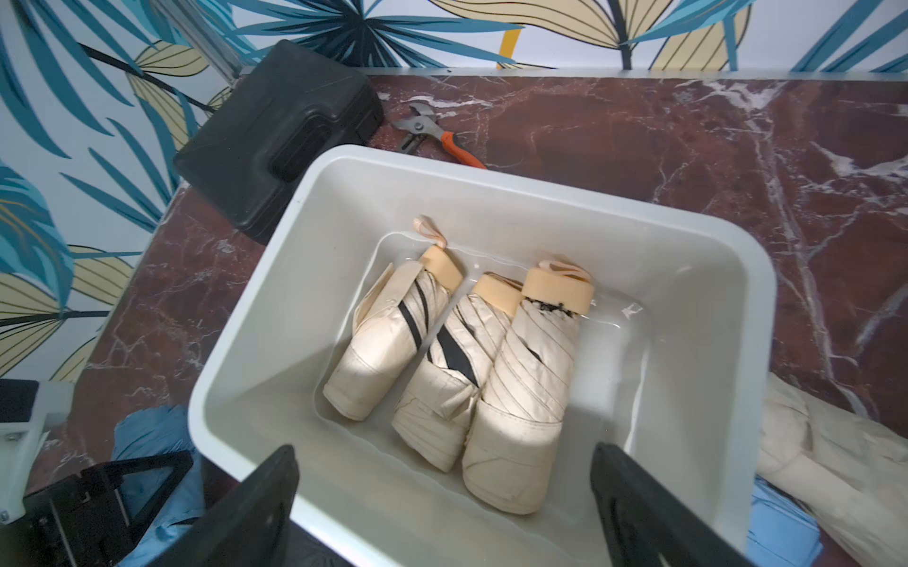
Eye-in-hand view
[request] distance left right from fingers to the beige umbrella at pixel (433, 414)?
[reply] 1.3 cm to the left
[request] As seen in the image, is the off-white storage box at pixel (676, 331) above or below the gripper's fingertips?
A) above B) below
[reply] A) above
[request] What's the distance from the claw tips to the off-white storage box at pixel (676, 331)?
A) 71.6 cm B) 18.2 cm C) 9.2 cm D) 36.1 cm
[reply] B) 18.2 cm
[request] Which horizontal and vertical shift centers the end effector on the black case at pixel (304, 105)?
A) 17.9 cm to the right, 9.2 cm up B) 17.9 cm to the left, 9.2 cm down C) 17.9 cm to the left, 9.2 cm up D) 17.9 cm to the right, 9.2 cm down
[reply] C) 17.9 cm to the left, 9.2 cm up
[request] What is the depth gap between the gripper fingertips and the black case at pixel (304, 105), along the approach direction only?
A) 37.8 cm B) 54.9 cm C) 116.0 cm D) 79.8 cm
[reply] A) 37.8 cm
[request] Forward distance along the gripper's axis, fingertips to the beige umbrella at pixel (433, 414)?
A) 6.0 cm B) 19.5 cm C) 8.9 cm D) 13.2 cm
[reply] D) 13.2 cm
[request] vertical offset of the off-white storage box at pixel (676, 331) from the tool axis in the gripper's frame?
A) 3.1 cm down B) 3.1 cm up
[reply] A) 3.1 cm down
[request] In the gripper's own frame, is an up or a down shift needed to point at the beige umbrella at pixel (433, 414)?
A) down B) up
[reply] A) down
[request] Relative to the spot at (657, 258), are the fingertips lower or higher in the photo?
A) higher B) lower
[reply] B) lower
